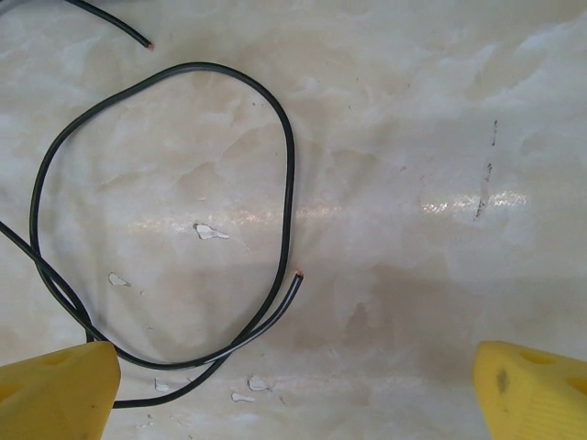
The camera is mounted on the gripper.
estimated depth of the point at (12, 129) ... 17.5 centimeters
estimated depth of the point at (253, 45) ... 15.1 centimeters
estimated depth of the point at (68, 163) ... 17.1 centimeters
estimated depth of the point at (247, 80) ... 15.2 centimeters
